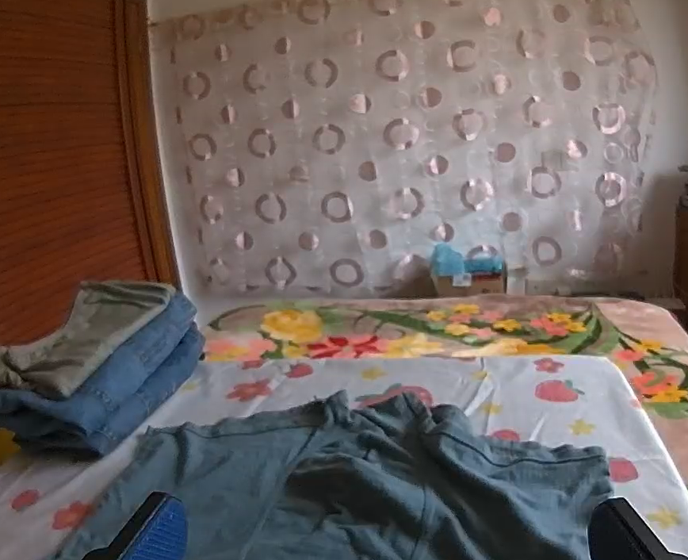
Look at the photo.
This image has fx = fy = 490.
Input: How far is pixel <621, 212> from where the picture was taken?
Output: 1.91 m.
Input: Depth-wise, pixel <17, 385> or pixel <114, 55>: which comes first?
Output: Pixel <17, 385>.
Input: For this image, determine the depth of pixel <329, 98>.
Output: 2.12 m.
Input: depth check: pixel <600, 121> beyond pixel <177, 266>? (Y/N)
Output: N.
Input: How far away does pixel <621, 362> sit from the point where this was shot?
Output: 1.03 m.
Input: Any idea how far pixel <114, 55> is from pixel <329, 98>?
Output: 1.07 m.
